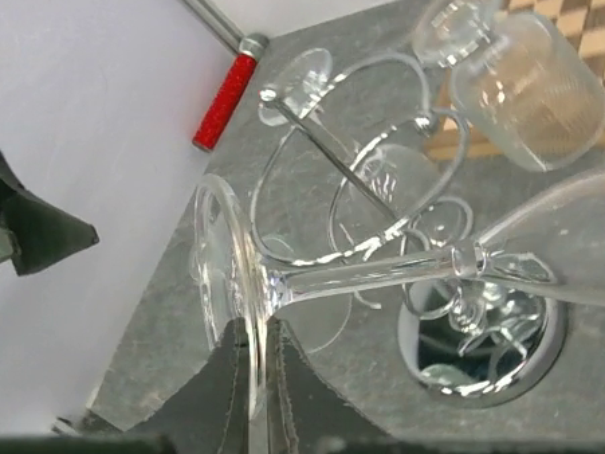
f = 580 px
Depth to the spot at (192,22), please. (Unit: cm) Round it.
That's 104 cm.
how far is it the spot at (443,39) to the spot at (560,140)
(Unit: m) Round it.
Around 0.10 m, point to point.
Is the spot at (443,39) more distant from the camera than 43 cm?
Nope.
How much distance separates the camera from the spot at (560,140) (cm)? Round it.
About 36 cm from the camera.
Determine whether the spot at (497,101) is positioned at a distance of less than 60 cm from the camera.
Yep.
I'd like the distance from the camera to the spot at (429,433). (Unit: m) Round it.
The depth is 0.49 m.
